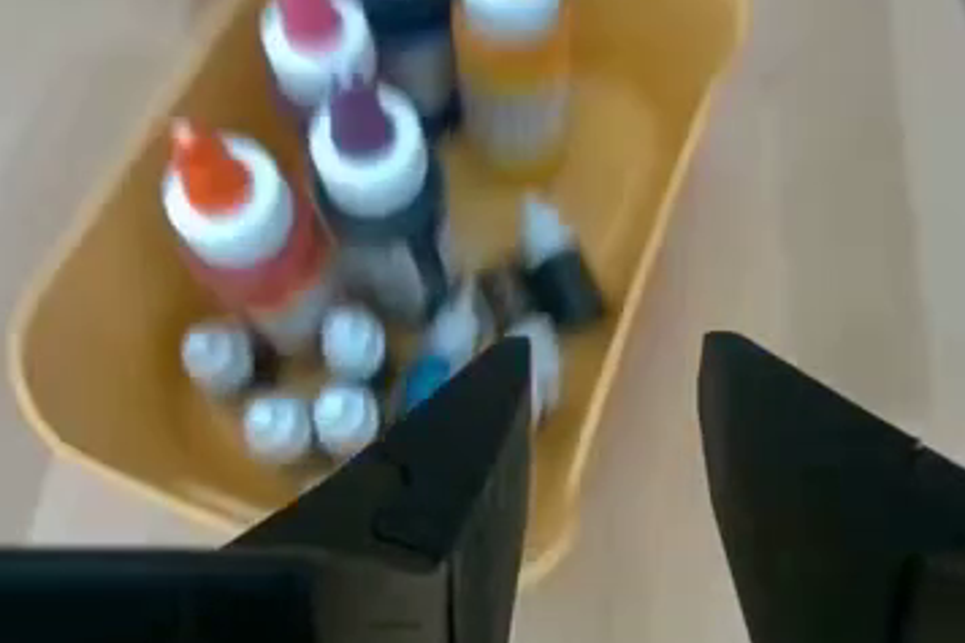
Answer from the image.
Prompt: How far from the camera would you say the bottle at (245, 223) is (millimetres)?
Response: ~203 mm

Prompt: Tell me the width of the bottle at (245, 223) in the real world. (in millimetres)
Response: ~33 mm

